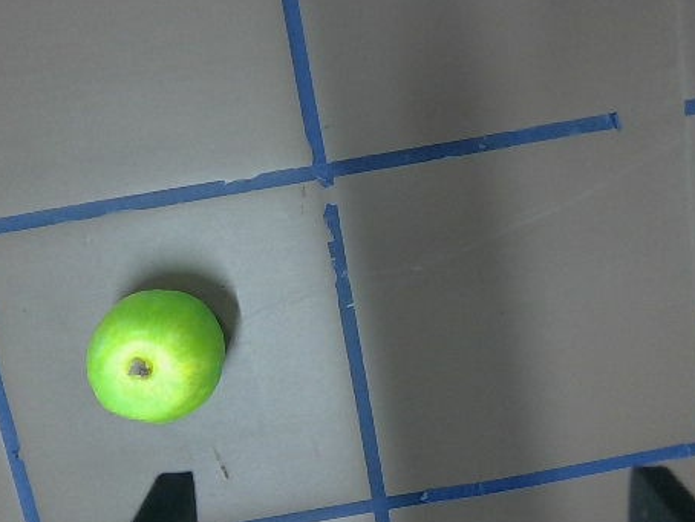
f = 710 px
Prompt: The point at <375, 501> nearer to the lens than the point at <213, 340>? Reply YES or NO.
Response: NO

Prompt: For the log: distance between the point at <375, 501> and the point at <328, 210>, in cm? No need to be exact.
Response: 21 centimetres

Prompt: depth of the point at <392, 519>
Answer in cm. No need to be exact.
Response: 51 centimetres

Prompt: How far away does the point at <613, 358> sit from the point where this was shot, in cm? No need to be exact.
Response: 49 centimetres

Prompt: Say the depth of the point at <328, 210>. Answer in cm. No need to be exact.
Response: 46 centimetres

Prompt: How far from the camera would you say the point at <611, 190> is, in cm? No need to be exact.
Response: 46 centimetres

